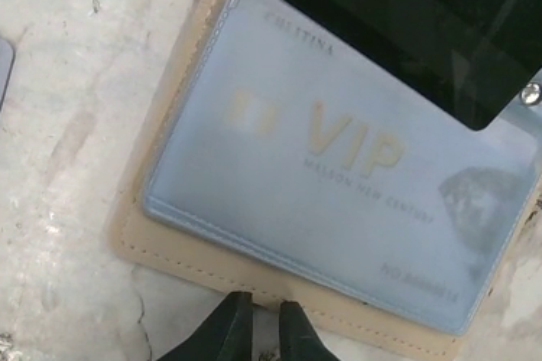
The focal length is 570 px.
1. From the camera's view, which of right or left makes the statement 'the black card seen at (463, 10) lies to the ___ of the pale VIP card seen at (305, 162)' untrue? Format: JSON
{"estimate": "left"}
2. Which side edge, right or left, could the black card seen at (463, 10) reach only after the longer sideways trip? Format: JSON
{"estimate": "left"}
